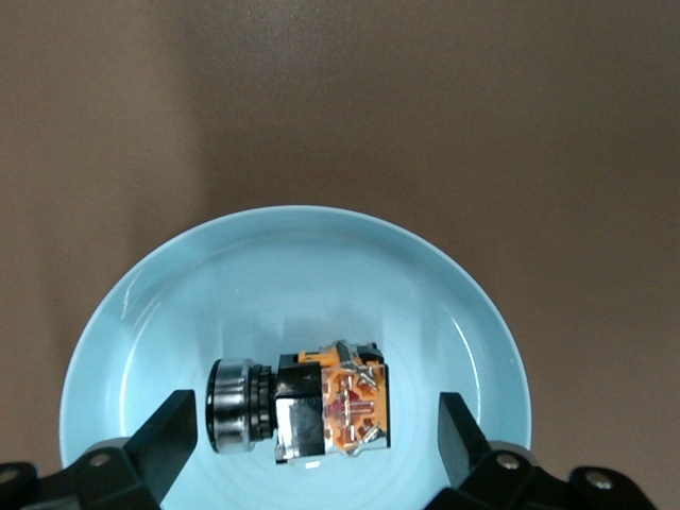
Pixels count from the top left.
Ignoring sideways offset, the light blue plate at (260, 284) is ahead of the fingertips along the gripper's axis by 10 mm.
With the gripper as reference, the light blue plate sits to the left.
